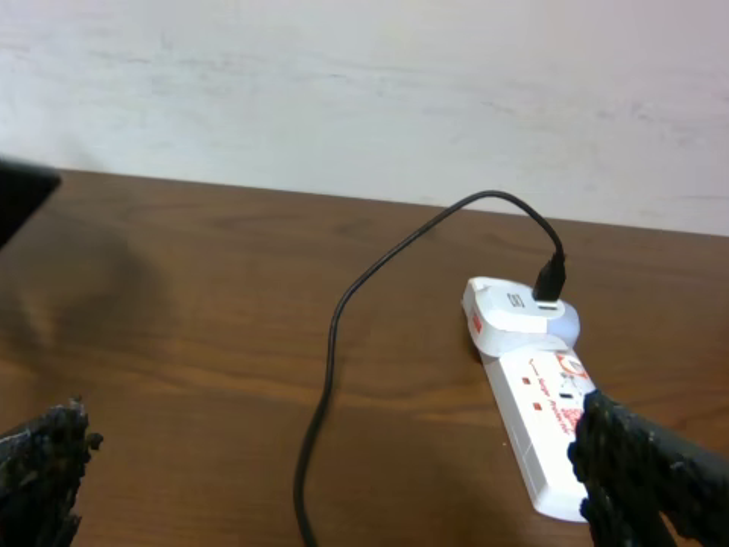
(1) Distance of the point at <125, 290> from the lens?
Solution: roughly 15.4 inches
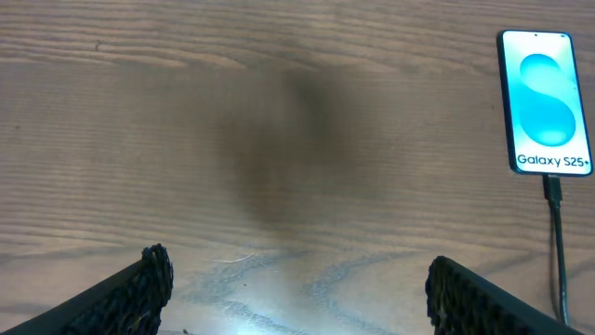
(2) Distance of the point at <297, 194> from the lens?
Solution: roughly 11.2 inches
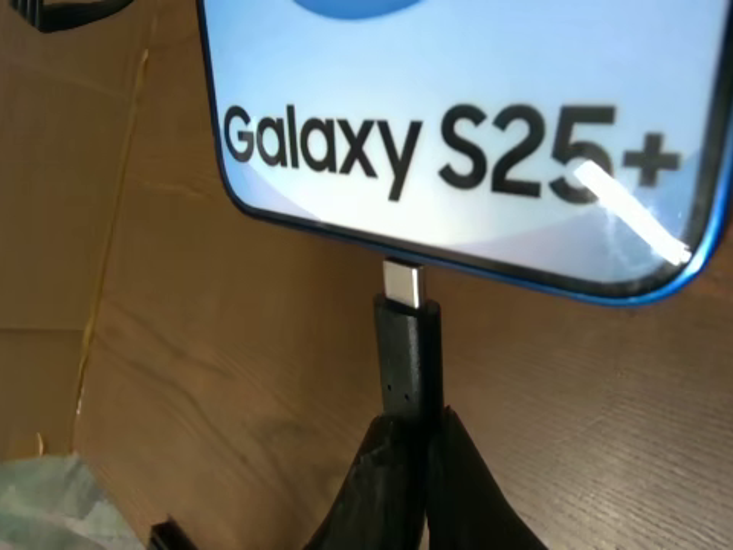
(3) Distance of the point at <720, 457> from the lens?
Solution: roughly 9.1 inches
